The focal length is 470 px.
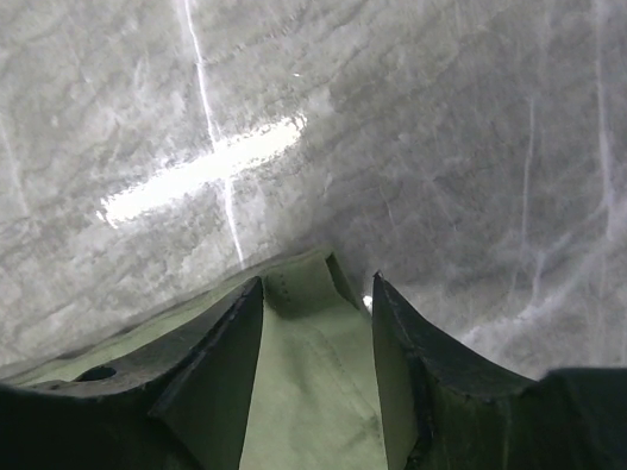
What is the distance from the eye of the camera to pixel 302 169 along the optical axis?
14.9 centimetres

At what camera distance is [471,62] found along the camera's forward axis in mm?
129

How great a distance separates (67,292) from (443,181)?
0.145 metres

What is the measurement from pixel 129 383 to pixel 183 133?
0.100 m

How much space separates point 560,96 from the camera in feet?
0.420

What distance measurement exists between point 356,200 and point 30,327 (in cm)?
14.2

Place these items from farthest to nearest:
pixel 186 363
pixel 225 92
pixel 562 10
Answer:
pixel 225 92 → pixel 562 10 → pixel 186 363

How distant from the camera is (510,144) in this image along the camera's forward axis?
0.135 meters

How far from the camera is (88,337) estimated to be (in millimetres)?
187

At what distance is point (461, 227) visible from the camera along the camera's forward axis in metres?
0.146

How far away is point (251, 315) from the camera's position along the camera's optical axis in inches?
5.19

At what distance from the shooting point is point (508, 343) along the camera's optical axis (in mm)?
156

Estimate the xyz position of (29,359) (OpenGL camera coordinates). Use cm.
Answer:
(-11.8, -5.2, -19.7)

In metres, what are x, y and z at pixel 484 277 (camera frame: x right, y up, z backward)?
(0.056, -0.014, -0.150)

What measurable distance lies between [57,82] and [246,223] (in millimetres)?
76

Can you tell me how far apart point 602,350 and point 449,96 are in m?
0.099

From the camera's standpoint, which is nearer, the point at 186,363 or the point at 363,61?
the point at 186,363

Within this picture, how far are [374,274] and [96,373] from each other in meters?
0.096

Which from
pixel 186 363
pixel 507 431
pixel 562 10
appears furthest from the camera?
pixel 562 10

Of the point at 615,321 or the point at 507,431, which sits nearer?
the point at 507,431

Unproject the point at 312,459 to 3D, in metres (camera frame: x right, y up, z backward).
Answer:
(0.000, -0.087, -0.182)

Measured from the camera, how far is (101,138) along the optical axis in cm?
15.8
